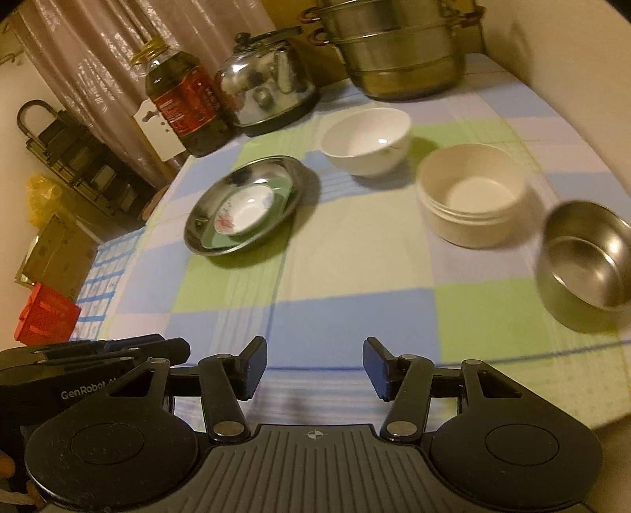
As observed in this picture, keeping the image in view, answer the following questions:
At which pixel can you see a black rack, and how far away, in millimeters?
(75, 158), 1612 millimeters

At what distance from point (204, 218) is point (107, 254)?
4.404 ft

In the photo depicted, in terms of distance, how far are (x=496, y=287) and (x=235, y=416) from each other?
0.251 meters

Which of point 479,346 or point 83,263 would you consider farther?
point 83,263

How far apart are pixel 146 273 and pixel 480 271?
530 millimetres

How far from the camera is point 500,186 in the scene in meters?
0.288

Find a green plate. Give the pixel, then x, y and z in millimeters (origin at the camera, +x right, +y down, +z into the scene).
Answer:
[282, 193], at (-47, -120, 436)

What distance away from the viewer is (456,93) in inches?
17.27

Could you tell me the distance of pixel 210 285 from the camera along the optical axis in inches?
15.55

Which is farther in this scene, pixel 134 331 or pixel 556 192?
pixel 134 331

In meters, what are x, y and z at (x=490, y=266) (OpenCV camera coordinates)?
(0.168, -0.006, 0.245)

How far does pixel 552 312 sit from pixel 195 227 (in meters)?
0.489

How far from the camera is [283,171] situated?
0.455 metres

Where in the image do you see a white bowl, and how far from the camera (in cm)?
(367,138), 39.1 cm

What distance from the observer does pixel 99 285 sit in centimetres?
122.1

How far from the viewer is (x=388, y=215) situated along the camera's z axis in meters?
0.334

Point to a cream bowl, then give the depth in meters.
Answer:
(471, 197), 0.298 meters

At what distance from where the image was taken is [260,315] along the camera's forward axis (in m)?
0.328

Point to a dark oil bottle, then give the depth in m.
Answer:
[185, 107], 0.587 m

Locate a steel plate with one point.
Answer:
[205, 229]

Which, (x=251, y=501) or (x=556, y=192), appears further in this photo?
(x=556, y=192)

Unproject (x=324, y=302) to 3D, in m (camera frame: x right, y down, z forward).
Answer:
(0.011, 0.030, 0.302)

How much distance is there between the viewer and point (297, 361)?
27.6cm
